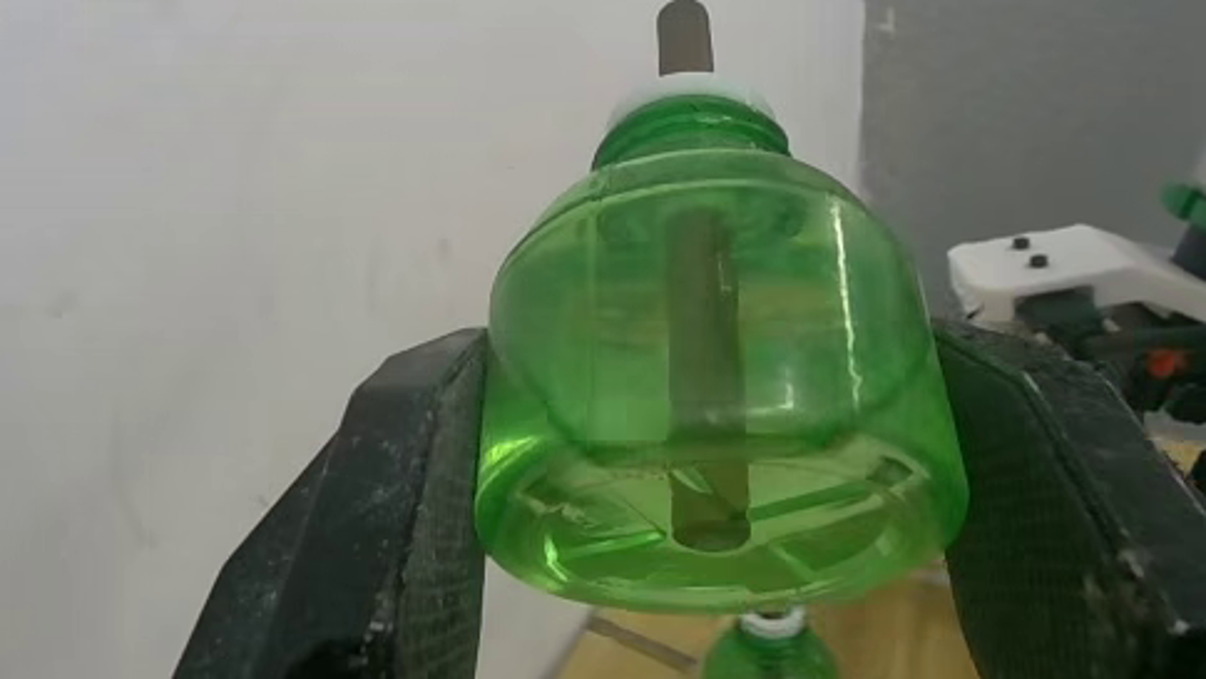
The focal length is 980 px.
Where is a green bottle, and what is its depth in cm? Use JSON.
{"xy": [717, 419], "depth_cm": 7.5}
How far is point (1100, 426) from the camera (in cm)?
7.2
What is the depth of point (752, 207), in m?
0.087
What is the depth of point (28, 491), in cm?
19.9
